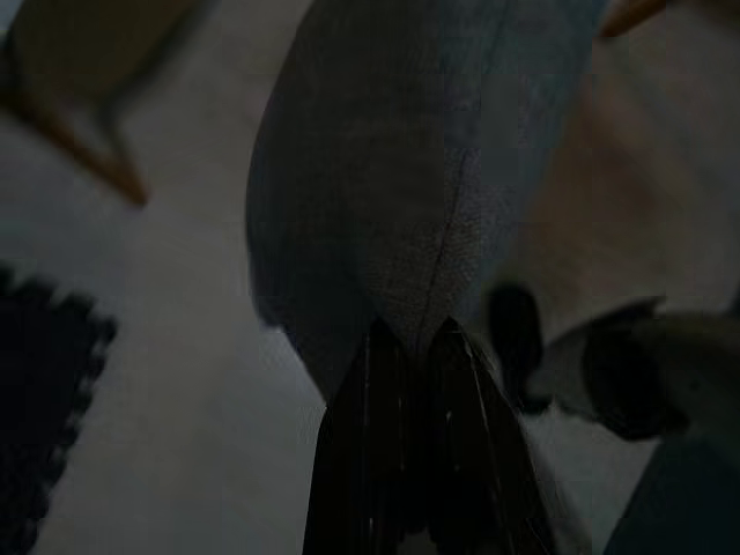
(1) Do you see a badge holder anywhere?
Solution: No
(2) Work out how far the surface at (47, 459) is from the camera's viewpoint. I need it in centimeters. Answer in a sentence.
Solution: The surface at (47, 459) lies at roughly 58.5 cm from the camera.
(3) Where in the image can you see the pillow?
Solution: (393, 175)
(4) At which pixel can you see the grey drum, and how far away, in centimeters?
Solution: This image doesn't seem to have a grey drum in it.
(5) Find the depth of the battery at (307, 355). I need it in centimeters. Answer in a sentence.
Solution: I'd need a view that shows the battery, and this one doesn't.
